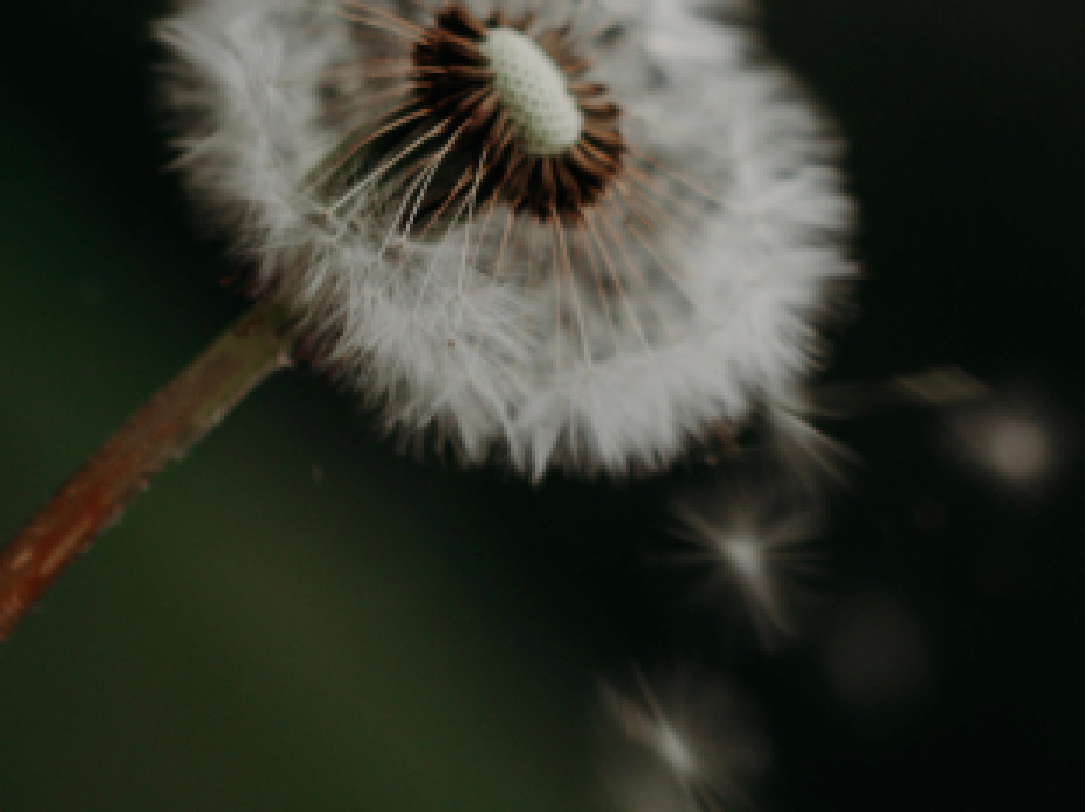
1. Before I do anything, I need to know how wide the flower center at (498, 124) is.
16 mm
2. depth from camera for the brown stem at (1, 603)
88 mm
3. Depth of the flower center at (498, 124) from the viewer?
88 mm
